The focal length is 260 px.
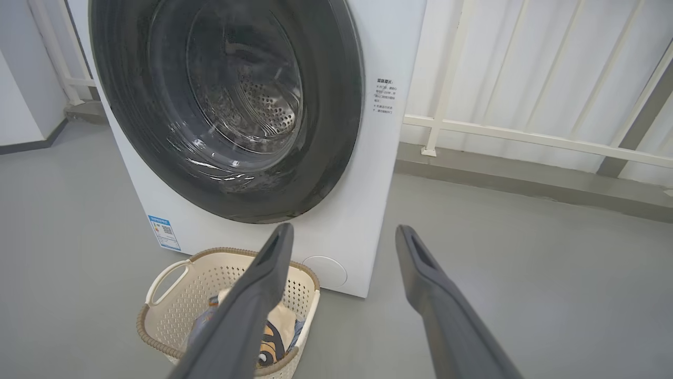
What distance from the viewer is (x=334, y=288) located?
592 millimetres

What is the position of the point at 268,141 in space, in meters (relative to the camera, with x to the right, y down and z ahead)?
(-0.124, -0.088, 0.491)

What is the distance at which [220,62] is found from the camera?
446mm

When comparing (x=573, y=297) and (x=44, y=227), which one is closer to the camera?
(x=573, y=297)

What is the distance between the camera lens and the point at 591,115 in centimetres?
100.6

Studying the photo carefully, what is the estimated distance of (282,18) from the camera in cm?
32.4

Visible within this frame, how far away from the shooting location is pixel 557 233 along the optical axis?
862 mm

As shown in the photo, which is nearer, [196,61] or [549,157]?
[196,61]

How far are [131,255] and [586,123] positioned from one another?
1.672 metres

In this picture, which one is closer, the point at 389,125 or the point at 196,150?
the point at 389,125

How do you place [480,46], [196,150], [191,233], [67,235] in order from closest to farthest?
[196,150], [191,233], [67,235], [480,46]

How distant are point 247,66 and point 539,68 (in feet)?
3.633

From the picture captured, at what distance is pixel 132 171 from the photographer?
564 mm

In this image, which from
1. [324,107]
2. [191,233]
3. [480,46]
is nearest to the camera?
[324,107]

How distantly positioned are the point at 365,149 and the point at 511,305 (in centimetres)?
55.1

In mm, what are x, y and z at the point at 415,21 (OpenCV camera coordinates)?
(97, -199, 307)

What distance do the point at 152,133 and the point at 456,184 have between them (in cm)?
107.1

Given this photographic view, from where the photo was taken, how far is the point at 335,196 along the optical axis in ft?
1.520

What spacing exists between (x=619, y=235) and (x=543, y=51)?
0.716 m

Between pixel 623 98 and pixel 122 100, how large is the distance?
5.245 feet

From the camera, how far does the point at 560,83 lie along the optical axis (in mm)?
976

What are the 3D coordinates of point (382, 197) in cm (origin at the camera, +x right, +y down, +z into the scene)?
(8.0, 1.5, 44.0)

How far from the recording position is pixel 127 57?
412 mm
